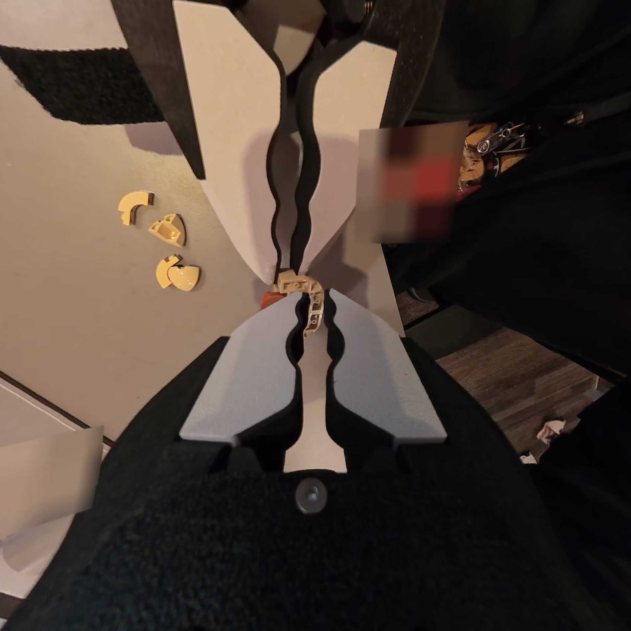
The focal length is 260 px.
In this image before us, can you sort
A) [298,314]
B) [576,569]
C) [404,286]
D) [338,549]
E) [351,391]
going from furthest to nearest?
[404,286] > [576,569] > [298,314] > [351,391] > [338,549]

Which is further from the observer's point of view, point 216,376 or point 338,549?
point 216,376

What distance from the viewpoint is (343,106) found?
0.09 meters

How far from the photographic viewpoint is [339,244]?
0.22 metres

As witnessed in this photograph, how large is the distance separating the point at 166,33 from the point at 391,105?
0.07 meters

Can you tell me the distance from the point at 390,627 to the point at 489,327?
49.2 centimetres

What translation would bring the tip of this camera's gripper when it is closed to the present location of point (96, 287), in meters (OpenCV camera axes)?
(-0.160, -0.010, 0.052)

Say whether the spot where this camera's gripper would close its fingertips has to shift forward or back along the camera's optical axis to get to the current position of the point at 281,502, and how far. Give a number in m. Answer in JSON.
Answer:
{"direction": "back", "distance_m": 0.095}

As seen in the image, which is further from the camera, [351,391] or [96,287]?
[96,287]

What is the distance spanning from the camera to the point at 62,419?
0.23 meters

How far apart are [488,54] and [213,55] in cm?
20.8

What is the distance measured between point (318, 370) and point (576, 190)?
0.789 ft

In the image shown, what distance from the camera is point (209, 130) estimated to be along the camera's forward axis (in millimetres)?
81

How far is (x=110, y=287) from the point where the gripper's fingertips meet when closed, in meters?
0.16

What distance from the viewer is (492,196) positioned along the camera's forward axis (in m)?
0.22

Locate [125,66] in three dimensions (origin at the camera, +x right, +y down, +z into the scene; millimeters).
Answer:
(-68, -90, 95)

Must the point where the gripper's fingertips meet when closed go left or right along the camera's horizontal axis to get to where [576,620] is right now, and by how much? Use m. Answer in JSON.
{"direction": "right", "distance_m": 0.039}

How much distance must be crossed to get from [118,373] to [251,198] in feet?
0.71

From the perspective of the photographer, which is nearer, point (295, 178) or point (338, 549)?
point (338, 549)

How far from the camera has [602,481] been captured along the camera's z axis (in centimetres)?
19.6

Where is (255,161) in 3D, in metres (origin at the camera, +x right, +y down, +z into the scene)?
(-0.020, -0.052, 0.090)

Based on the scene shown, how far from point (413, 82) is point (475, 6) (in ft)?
0.53

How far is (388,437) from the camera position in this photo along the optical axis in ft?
0.21

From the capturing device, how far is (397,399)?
0.237 feet

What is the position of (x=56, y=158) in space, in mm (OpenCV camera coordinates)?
(-155, -94, 159)

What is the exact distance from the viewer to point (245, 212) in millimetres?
99

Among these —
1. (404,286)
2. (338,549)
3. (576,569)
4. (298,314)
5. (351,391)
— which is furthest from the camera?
(404,286)
